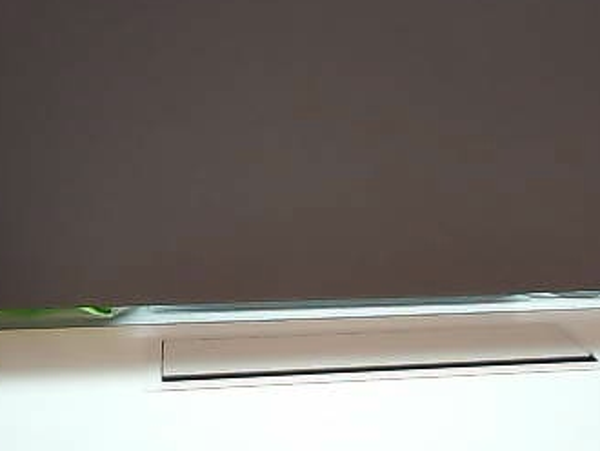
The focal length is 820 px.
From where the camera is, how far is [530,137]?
29.75 inches

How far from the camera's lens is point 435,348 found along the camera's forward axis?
72.0cm

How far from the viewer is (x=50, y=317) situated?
77.2cm

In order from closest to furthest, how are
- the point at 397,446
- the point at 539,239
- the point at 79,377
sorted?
the point at 397,446
the point at 79,377
the point at 539,239

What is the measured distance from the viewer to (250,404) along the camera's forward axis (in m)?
0.604

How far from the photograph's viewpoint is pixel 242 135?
72.4 cm

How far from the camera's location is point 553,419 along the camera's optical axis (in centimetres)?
58.6

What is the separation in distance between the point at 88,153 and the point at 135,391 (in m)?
0.211

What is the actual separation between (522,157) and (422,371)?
22.9 cm

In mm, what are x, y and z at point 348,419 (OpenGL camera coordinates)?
(35, -140, -584)

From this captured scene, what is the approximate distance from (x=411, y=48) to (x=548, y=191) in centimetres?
19.0

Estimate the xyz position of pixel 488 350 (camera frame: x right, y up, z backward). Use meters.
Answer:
(0.166, -0.110, -0.716)

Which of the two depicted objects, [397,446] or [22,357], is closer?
[397,446]

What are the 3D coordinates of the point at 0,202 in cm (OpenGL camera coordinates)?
(-25.2, 1.8, -71.8)

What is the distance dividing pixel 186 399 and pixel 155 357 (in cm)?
9.1

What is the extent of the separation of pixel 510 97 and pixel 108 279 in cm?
39.4

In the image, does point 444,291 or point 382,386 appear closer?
point 382,386

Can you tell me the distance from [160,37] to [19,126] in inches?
5.41

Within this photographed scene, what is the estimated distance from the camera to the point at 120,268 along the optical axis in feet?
2.459

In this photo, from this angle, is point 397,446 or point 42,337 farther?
point 42,337

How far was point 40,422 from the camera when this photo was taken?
57.6 cm

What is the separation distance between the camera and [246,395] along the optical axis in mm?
622

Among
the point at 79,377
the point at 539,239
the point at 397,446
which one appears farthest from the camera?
the point at 539,239
